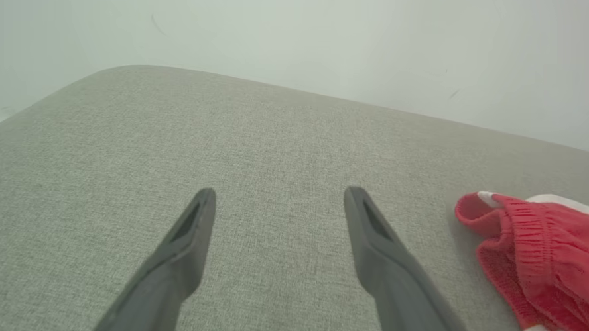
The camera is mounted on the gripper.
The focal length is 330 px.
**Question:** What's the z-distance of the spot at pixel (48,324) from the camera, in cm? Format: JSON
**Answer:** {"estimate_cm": 15.3}

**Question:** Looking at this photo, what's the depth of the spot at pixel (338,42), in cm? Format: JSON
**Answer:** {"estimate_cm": 61.3}

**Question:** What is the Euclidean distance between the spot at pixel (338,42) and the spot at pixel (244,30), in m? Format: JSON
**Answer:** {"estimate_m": 0.177}

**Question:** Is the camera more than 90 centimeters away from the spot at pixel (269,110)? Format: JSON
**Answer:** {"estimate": false}

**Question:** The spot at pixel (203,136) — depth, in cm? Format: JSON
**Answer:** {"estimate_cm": 30.6}

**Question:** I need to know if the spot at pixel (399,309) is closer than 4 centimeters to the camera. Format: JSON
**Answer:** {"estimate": false}

